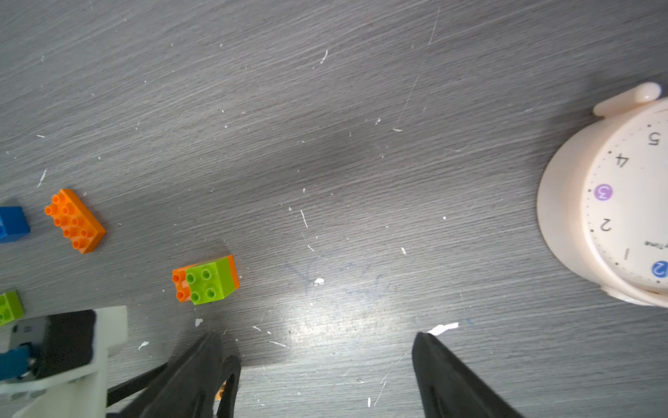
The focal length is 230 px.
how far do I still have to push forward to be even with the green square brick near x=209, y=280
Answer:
9.6 centimetres or so.
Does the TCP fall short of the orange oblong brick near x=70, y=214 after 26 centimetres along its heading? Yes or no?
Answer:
No
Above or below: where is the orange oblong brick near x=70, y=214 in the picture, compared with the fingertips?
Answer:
In the picture, the orange oblong brick near x=70, y=214 is above the fingertips.
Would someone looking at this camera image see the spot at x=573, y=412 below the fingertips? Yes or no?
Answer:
Yes.
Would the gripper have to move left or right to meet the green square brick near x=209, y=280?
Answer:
Left!
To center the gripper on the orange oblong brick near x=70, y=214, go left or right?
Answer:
Looks like left.
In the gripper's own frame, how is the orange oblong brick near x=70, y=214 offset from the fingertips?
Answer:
Go 27.7 centimetres left, 2.9 centimetres down and 16.0 centimetres forward.
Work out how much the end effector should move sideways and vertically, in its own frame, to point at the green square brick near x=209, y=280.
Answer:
The in-plane displacement from the gripper axis to the green square brick near x=209, y=280 amounts to 10.3 centimetres left and 5.7 centimetres down.
